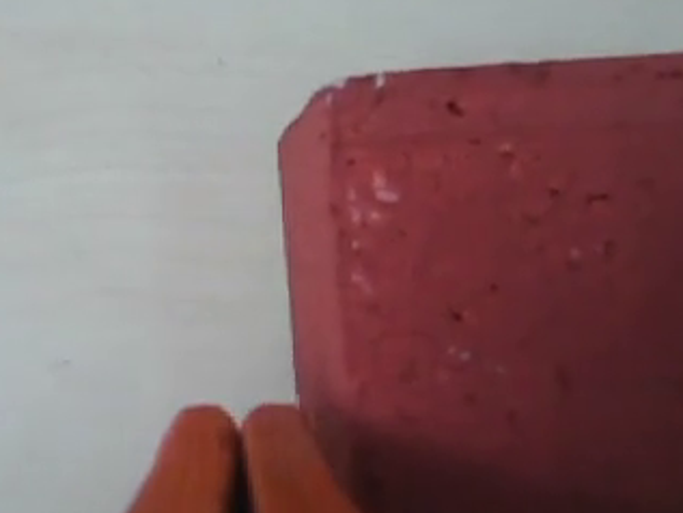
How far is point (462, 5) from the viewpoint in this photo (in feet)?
0.592

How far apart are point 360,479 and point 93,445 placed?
0.067 m

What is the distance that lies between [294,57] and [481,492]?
0.288 feet

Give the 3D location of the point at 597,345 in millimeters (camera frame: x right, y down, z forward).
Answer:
(26, 9, 113)

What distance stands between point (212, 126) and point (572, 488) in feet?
0.282

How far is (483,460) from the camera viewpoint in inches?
4.37

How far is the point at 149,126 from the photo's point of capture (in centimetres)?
16.9

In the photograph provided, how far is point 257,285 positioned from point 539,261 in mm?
67

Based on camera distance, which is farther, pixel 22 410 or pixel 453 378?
pixel 22 410

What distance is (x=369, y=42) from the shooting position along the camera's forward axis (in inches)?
6.96

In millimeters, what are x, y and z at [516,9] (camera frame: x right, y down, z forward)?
(29, -42, 182)

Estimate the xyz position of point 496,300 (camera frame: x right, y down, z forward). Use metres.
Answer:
(0.016, 0.004, 0.112)

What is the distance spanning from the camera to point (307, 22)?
17.5 centimetres

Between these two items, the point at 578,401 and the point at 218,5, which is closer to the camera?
the point at 578,401

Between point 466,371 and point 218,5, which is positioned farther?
point 218,5

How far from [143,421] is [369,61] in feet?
0.227

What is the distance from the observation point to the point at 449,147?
4.42 inches

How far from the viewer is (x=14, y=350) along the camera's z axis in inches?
6.38

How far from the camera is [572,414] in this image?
0.368 ft

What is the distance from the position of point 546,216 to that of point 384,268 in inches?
0.69

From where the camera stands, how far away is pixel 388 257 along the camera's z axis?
4.38 inches
